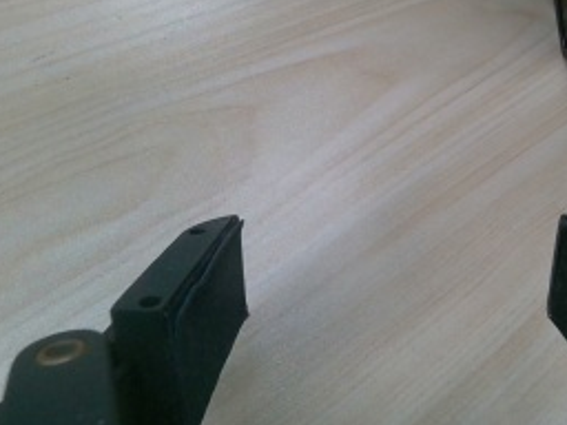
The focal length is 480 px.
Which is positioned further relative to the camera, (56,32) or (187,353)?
(56,32)

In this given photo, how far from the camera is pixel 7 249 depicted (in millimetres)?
138

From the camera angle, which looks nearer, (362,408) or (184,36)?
(362,408)

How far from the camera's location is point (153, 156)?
15.3cm

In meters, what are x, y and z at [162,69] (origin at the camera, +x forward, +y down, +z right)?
(0.167, -0.047, -0.039)

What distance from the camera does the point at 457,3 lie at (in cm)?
19.5

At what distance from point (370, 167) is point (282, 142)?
3.0 cm

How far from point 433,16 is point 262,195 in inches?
4.28

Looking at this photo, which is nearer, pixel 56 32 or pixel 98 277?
pixel 98 277

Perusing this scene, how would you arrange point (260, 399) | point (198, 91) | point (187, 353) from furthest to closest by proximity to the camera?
point (198, 91) > point (260, 399) > point (187, 353)

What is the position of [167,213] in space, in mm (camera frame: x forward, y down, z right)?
(146, 0, -33)

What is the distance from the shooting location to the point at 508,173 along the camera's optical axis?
163 millimetres

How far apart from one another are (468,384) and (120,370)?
10.1cm

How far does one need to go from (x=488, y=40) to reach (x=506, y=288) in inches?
4.17

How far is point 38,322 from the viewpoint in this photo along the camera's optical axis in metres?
0.131

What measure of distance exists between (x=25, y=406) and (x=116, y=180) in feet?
0.315

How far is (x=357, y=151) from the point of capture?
161 mm

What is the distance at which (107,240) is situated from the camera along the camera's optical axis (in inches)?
5.56

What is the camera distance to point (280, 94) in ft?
0.549

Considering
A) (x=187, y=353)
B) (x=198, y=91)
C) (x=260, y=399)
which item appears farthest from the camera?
(x=198, y=91)

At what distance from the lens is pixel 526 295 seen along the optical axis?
14.5cm

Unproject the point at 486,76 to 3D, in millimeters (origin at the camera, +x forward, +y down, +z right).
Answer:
(181, -54, 80)
